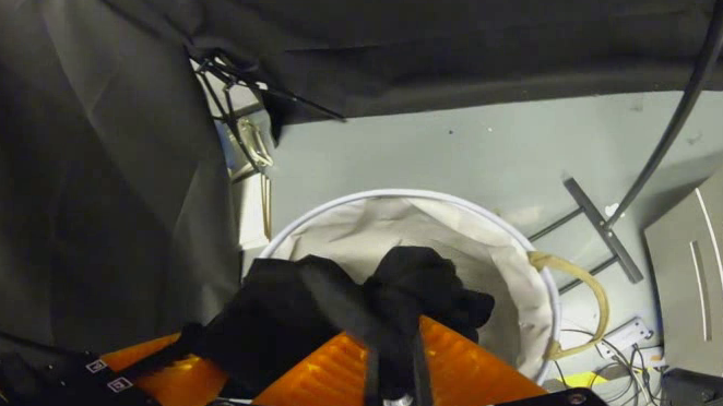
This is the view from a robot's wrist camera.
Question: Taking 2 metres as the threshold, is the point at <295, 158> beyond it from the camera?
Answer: no

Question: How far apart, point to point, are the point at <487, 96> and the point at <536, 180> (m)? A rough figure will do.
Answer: 0.33

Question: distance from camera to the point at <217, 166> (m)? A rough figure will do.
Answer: 1.04

